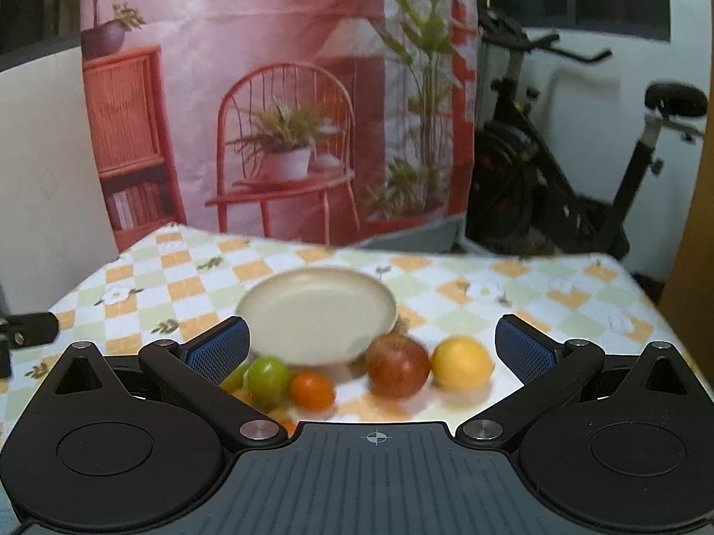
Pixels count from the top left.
Wider than 0.1 metres? I mean the red apple at <396, 365>.
no

In this picture, how far from the camera is the small orange mandarin at <313, 390> (meters)? Leave out the unit.
0.331

Between the beige plate at <316, 314> and the green fruit at <267, 378>, what's closest to the camera?
green fruit

What distance separates the red apple at <396, 365> from the camera (meters)? Leave out the unit.
0.331

